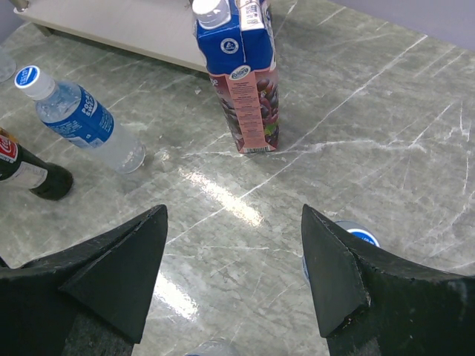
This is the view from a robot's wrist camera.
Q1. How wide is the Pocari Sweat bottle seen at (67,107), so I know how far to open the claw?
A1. Approximately 0.061m.

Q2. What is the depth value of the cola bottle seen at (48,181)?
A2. Approximately 0.451m.

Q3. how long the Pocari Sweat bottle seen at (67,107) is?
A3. Approximately 0.205m.

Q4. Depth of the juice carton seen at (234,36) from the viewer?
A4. Approximately 0.254m.

